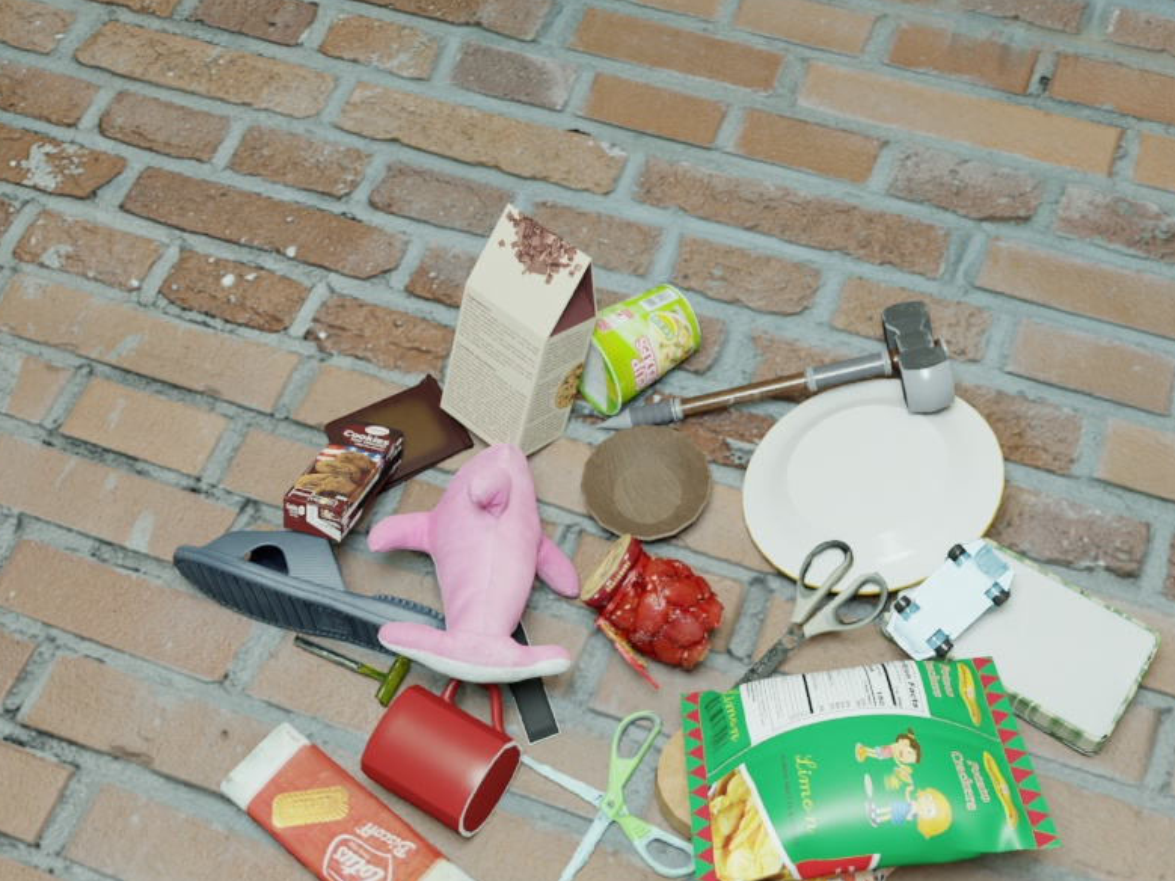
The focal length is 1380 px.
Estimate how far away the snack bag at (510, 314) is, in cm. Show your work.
Edge pixels: (549, 230), (492, 445)
Actual size across the line of sight ≈ 19.6 cm
Apparent size = √((549 - 492)² + (445 - 230)²) = 222 px
Depth = focal length · actual size / apparent size = 1380 · 19.6 / 222 = 121.8 cm
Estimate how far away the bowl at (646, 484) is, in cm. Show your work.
Edge pixels: (581, 483), (712, 483)
Actual size across the line of sight ≈ 11.8 cm
Apparent size = 712 - 581 = 131 px
Depth = focal length · actual size / apparent size = 1380 · 11.8 / 131 = 124.3 cm
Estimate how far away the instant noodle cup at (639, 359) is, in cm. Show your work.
Edge pixels: (578, 390), (689, 303)
Actual size across the line of sight ≈ 13.1 cm
Apparent size = √((689 - 578)² + (390 - 303)²) = 141 px
Depth = focal length · actual size / apparent size = 1380 · 13.1 / 141 = 128.2 cm
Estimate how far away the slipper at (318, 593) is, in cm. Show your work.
Edge pixels: (175, 550), (442, 622)
Actual size across the line of sight ≈ 23.7 cm
Apparent size = √((442 - 175)² + (622 - 550)²) = 277 px
Depth = focal length · actual size / apparent size = 1380 · 23.7 / 277 = 118.1 cm
